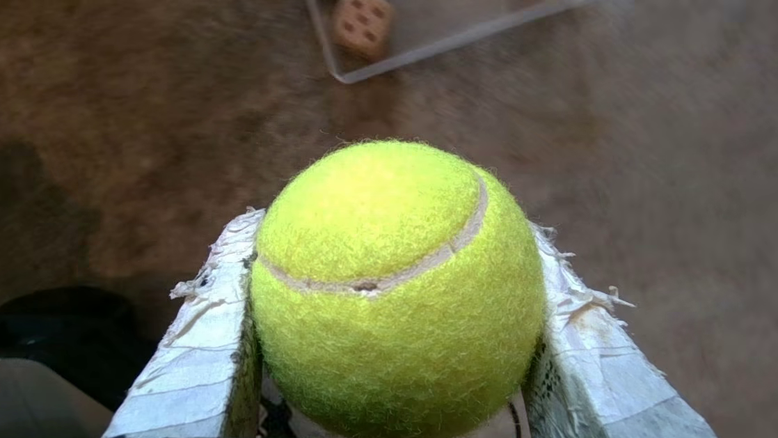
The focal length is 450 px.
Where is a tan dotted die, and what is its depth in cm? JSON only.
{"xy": [362, 26], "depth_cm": 42.1}
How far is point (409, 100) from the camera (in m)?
0.484
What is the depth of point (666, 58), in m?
0.466
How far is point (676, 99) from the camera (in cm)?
47.4
